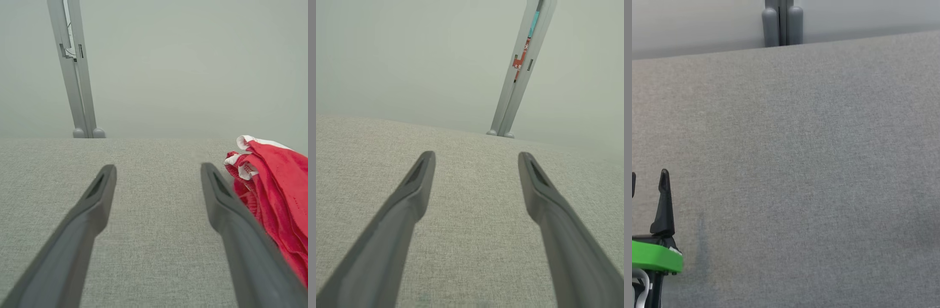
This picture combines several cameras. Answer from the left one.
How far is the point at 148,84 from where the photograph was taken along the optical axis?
64.4cm

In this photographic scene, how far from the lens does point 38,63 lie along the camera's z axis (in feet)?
1.982

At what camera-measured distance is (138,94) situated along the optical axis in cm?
66.1

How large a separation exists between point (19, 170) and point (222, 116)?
598 millimetres

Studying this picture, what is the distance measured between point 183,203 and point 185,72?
464 millimetres

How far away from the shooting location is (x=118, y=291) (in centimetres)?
19.2

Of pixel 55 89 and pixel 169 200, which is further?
pixel 55 89

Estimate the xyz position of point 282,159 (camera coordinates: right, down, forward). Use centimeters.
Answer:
(13.6, 0.6, 22.5)

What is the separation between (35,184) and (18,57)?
494 mm

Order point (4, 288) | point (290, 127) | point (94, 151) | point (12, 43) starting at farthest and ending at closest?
1. point (290, 127)
2. point (12, 43)
3. point (94, 151)
4. point (4, 288)

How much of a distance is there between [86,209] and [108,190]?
1.5 centimetres

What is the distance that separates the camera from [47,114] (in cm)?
69.4

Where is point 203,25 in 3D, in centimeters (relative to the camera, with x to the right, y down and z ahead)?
(13.2, -34.2, 55.9)

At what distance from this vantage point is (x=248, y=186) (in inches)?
9.27

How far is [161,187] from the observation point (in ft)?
0.995

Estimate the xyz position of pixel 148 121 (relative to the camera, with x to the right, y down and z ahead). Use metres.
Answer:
(-0.018, -0.109, 0.713)

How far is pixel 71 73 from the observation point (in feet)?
2.042

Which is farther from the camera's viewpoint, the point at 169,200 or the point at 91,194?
the point at 169,200

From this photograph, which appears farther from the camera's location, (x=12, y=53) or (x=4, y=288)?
(x=12, y=53)

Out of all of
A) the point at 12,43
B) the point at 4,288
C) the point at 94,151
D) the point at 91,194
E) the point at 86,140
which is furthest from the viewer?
the point at 12,43

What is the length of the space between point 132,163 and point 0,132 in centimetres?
64.0

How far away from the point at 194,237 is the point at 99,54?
55.7 centimetres

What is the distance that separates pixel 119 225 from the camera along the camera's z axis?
248mm
